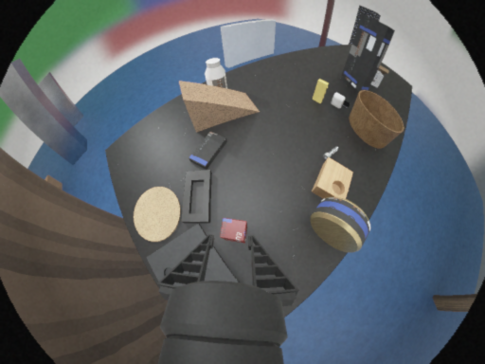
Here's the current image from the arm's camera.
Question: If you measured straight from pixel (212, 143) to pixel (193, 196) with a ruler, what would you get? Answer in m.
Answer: 0.10 m

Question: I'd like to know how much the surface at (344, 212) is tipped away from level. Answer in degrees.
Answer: 25°

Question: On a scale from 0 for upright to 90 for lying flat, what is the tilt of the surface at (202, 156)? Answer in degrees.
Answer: 90°

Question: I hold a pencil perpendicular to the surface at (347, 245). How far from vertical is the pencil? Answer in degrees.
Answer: 90°

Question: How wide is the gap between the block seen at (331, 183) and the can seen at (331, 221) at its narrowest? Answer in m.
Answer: 0.02 m

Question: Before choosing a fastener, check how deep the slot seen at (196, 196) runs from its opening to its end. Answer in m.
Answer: 0.01 m

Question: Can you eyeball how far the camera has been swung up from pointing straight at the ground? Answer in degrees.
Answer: 24°

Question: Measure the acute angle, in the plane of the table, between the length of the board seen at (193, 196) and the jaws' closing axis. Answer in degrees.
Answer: 87°

